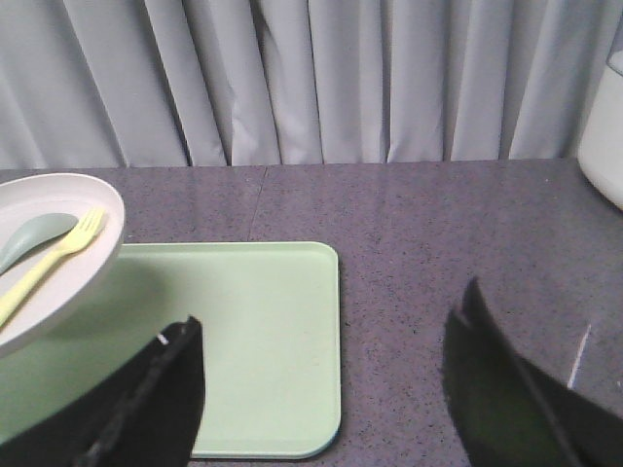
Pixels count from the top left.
Does the yellow fork seen at 85,231 lie closer than 200 mm to the tips of the claw?
a) No
b) Yes
Answer: a) No
